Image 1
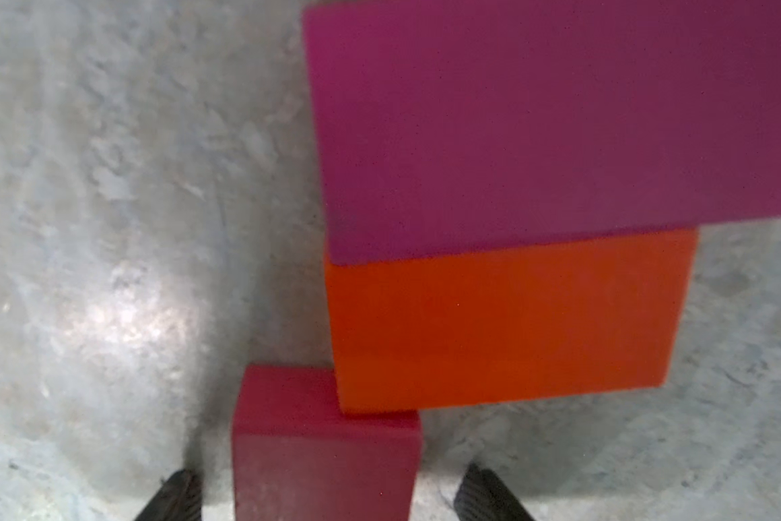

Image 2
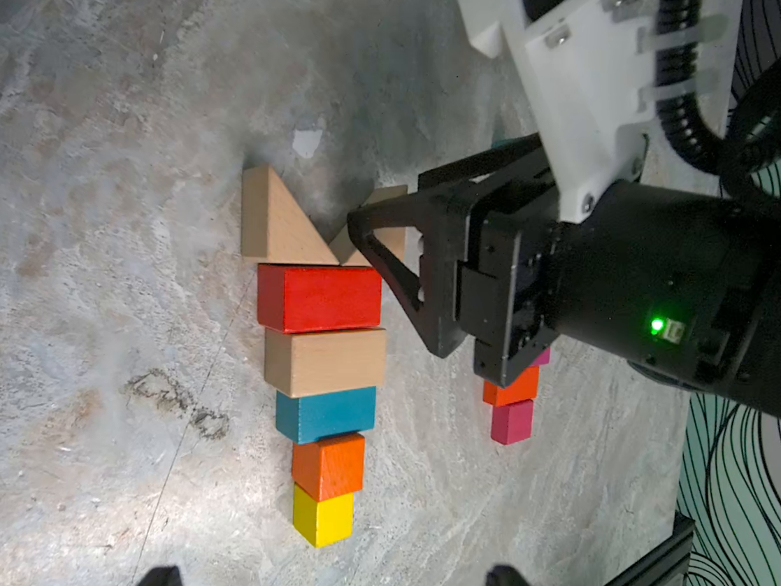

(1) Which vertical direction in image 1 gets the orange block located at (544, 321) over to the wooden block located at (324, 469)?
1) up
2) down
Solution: 2
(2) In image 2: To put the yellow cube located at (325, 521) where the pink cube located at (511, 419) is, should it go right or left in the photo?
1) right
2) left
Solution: 1
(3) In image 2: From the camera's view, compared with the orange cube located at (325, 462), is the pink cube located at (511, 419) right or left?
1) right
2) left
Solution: 1
